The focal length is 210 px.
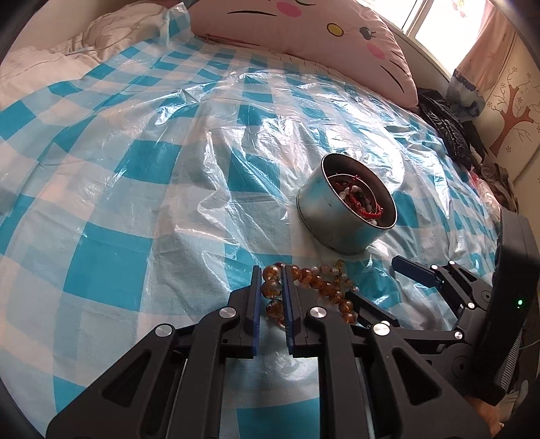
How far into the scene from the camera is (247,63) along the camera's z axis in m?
0.48

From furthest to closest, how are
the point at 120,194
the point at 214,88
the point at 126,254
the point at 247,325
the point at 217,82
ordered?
the point at 217,82
the point at 214,88
the point at 120,194
the point at 126,254
the point at 247,325

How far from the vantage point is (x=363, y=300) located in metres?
0.14

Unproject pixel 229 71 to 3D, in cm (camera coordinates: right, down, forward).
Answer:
(-9.5, -36.6, 41.1)

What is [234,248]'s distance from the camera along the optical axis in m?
0.14

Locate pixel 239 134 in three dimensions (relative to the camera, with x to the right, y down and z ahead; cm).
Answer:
(-3.3, -9.7, 22.2)

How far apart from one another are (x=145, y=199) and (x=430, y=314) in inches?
11.63

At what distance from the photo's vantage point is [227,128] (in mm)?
220

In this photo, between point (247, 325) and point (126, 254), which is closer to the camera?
point (247, 325)

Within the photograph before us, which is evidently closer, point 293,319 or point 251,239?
point 293,319

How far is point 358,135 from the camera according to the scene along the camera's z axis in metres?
0.35

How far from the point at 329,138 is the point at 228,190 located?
0.20 metres

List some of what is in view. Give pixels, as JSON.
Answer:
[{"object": "jacket", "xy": [445, 132]}]

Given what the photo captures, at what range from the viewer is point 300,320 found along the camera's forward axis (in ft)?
0.24

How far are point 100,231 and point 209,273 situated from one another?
0.287 feet

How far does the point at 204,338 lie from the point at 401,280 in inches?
8.39

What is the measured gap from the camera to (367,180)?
0.22 metres

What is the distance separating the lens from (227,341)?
0.218 feet
